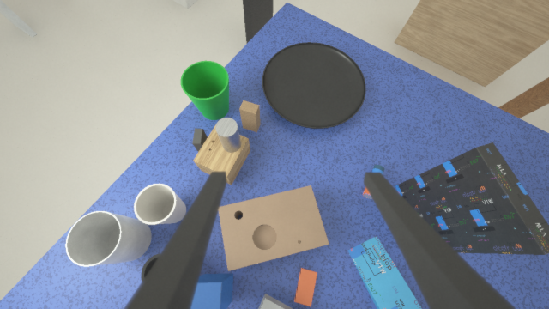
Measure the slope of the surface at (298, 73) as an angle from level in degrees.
0 degrees

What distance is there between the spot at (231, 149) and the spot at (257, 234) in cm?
15.6 cm

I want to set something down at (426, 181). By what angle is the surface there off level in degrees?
90 degrees

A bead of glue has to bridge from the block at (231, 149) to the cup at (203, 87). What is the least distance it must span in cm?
3.7 cm

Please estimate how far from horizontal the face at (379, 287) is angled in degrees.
8 degrees

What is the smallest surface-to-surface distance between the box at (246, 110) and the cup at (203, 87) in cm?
3.6 cm

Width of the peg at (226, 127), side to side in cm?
3.5 cm

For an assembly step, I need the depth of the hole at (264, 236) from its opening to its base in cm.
1.1 cm

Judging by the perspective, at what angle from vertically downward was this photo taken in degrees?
21 degrees

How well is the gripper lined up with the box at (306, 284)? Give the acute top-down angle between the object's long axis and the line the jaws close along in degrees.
75 degrees

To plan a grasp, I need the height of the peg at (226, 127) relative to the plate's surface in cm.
6.8 cm

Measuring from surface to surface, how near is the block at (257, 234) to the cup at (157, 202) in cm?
6.4 cm

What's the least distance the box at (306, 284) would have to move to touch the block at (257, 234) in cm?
2.8 cm

